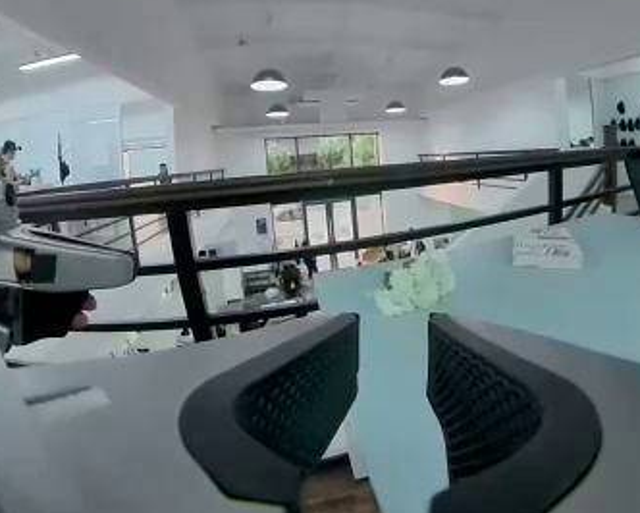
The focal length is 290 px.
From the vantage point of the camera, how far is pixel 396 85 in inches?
210.49

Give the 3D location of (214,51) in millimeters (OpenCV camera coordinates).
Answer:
(-1999, -3332, 4181)

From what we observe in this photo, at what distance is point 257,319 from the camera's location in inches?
37.31

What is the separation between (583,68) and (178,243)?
4384 millimetres

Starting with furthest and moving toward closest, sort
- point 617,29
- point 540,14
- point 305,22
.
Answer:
point 305,22, point 540,14, point 617,29

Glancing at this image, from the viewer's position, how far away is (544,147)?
10.608ft

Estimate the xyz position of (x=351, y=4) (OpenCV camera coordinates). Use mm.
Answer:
(272, -3452, 3055)

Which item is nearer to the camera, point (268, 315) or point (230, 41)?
point (268, 315)

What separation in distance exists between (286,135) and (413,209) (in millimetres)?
3330

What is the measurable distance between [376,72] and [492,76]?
2.488m

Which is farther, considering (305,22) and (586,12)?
(305,22)

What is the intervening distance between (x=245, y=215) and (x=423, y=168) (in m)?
5.626

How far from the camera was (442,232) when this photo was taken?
900 mm

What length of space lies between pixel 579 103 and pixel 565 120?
0.856m

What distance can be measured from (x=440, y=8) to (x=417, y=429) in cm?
479.1

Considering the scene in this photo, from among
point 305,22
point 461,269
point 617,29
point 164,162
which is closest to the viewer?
point 461,269

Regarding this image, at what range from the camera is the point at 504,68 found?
129.42 inches

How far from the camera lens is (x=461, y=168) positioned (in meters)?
0.810

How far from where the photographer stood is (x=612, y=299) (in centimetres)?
38.1

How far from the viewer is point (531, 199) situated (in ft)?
7.688

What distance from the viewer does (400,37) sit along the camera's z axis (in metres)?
3.854

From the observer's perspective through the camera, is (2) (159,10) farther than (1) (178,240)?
Yes

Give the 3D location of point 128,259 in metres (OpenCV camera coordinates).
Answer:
(-0.146, 0.009, 0.216)
